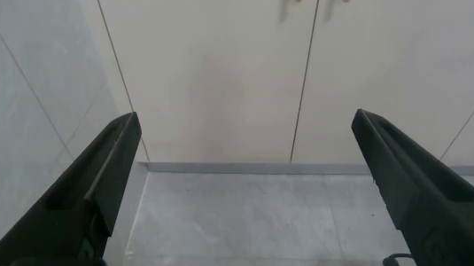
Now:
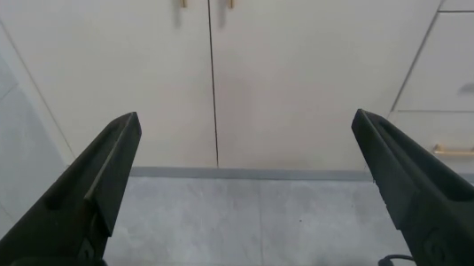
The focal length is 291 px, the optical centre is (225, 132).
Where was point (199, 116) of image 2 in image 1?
[282, 110]
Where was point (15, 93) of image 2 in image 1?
[107, 88]
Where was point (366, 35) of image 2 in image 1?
[464, 28]
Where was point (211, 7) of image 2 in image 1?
[320, 2]
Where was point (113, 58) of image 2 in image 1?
[211, 53]
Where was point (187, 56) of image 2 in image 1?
[285, 50]
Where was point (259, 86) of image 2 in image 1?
[347, 79]
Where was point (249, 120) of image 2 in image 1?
[330, 113]
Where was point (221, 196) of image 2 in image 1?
[288, 189]
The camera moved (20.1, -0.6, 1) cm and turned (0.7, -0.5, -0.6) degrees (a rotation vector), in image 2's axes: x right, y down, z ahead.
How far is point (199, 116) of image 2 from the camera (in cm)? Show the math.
Same point in image 1: (282, 110)
Lens distortion: small
With the camera's turn undone = (282, 110) rotated by (-0.7, 0.5, 0.6) degrees = (285, 114)
Disparity in x = 285 - 199 = 86 px
Pixels from centre = 285 - 225 = 60 px
Depth = (focal length * move right - pixels from centre * move ahead) / disparity = (291 * 20.1 - 60 * 1) / 86 = (5849.1 - 60) / 86 = 5789.1 / 86 = 67.3 cm
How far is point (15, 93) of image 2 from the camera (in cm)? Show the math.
Same point in image 1: (107, 88)
Lens distortion: small
With the camera's turn undone = (107, 88) rotated by (-0.7, 0.5, 0.6) degrees = (111, 91)
Disparity in x = 111 - 15 = 96 px
Pixels from centre = 111 - 225 = -114 px
Depth = (focal length * move right - pixels from centre * move ahead) / disparity = (291 * 20.1 - (-114) * 1) / 96 = (5849.1 - (-114)) / 96 = 5963.1 / 96 = 62.1 cm
